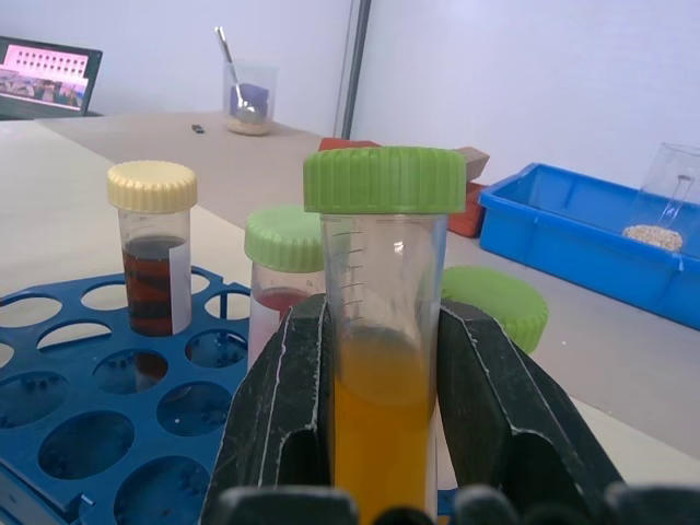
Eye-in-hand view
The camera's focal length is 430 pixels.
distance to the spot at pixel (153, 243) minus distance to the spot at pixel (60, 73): -75.1 cm.
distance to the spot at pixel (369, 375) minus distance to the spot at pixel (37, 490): -4.4 cm.
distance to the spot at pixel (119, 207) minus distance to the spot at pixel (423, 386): 8.7 cm.
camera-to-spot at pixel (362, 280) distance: 8.0 cm.
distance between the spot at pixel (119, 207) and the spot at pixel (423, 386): 14.5 cm.
